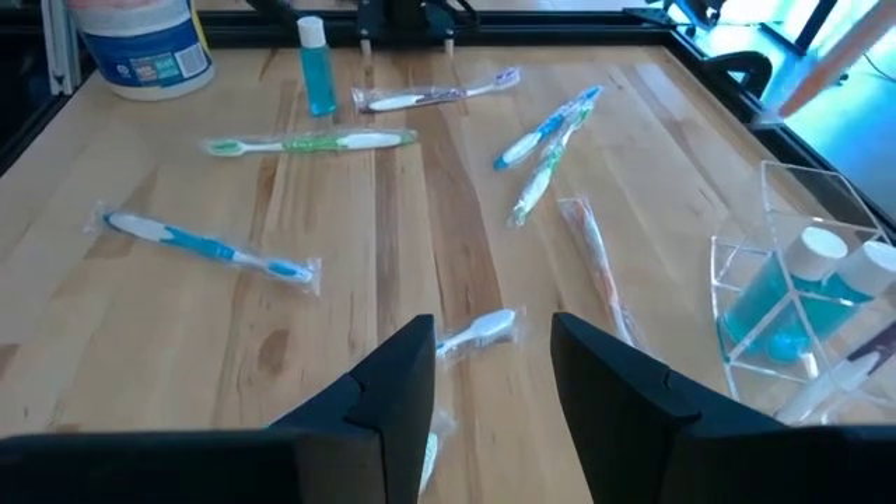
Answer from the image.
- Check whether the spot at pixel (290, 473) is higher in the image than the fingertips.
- nope
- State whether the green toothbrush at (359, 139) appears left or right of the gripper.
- left
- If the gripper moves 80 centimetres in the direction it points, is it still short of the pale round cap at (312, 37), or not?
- nope
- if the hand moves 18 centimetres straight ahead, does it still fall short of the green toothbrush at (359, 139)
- yep
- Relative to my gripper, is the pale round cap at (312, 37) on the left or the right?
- left
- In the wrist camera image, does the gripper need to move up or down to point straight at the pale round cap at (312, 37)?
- up
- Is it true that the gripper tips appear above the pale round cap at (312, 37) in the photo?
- nope
